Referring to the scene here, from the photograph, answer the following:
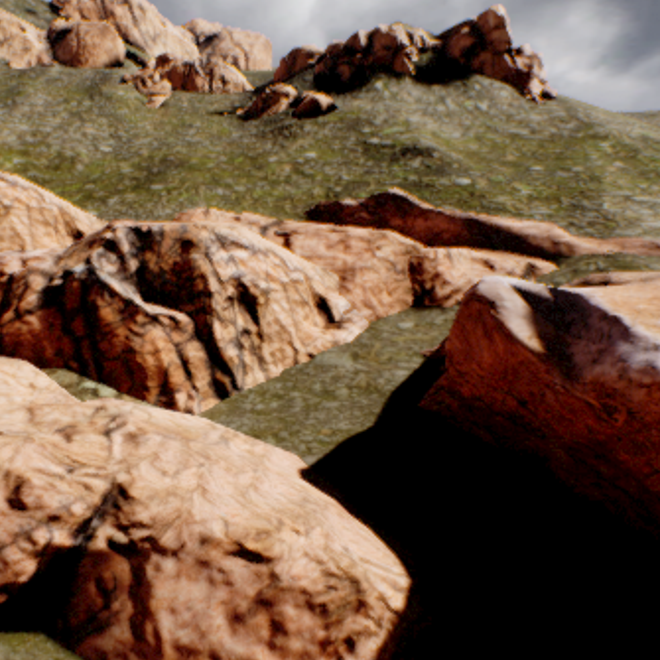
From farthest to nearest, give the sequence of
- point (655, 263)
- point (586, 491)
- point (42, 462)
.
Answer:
point (655, 263)
point (586, 491)
point (42, 462)

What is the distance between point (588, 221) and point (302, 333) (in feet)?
73.2

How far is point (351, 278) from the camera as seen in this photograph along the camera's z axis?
32.9 metres

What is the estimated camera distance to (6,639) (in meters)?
13.4

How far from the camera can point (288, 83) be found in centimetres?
8005

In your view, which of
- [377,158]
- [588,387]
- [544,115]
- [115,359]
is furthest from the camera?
[544,115]

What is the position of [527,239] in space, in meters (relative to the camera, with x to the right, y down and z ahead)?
(10.17, -4.56, 37.66)

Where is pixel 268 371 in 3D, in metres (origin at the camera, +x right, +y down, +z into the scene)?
(-2.71, 1.83, 26.79)

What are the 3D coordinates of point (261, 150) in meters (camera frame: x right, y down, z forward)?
(-6.90, -16.30, 61.14)

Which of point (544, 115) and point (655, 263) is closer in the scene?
point (655, 263)

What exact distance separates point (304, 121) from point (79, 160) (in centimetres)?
2230

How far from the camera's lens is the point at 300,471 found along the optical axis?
19747 mm

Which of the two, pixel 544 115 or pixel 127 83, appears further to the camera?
pixel 127 83

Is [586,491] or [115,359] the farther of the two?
[115,359]

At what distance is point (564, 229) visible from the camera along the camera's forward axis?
41.4m

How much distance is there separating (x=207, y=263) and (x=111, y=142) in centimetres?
4438

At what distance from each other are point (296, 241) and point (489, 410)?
1779 cm

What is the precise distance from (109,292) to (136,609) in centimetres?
1413

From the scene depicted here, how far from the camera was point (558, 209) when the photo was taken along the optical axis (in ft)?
147

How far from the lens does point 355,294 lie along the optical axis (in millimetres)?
32334

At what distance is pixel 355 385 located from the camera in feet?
85.4

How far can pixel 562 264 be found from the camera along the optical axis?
36058 mm

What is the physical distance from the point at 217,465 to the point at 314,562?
4407mm
